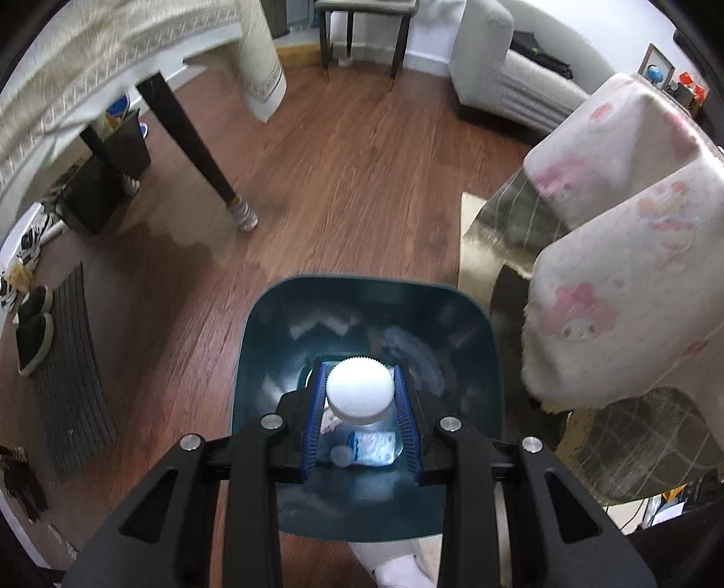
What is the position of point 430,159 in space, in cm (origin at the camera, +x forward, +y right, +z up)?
(75.8, 21.5, 43.1)

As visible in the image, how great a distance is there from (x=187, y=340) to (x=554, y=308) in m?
0.601

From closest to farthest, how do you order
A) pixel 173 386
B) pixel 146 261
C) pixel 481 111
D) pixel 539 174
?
1. pixel 539 174
2. pixel 173 386
3. pixel 146 261
4. pixel 481 111

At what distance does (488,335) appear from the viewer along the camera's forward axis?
0.236m

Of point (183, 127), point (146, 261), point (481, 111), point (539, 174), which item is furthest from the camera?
point (481, 111)

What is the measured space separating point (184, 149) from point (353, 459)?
0.600 meters

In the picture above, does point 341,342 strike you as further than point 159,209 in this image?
No

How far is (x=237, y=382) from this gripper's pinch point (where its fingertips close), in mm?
125

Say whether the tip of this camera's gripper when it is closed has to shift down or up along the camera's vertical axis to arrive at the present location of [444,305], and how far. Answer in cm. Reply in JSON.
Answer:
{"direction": "up", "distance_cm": 3.0}

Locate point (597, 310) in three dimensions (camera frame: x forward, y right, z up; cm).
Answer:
(15.3, 17.9, -0.8)

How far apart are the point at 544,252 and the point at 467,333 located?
0.372 feet

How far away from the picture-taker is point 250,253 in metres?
0.580

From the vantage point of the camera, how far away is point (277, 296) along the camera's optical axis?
24.5 cm

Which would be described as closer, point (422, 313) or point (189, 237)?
point (422, 313)

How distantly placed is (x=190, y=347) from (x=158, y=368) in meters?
0.096

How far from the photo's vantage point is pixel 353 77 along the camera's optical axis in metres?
1.028

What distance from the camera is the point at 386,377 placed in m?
0.125

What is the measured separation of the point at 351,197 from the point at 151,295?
21.53 inches

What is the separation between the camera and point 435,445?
72mm

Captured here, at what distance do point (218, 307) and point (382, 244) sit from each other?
38.0cm

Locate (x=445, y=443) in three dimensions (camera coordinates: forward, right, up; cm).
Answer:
(7.2, 2.5, -4.2)

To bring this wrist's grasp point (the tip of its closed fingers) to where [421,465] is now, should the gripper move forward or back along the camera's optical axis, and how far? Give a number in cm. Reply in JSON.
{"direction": "back", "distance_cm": 6.4}

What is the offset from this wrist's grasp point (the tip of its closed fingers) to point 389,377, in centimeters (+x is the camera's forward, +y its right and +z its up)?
(-0.5, 1.4, -0.1)

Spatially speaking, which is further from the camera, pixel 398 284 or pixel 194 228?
pixel 194 228

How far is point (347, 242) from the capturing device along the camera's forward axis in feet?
1.989

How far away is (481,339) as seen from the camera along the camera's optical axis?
0.248 metres

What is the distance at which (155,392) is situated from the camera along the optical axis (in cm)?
43.5
